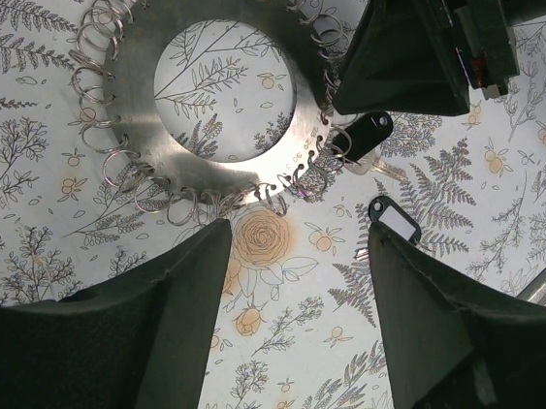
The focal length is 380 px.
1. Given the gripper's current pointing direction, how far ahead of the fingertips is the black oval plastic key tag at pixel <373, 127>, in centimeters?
11.7 centimetres more.
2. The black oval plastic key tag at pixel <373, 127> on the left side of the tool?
no
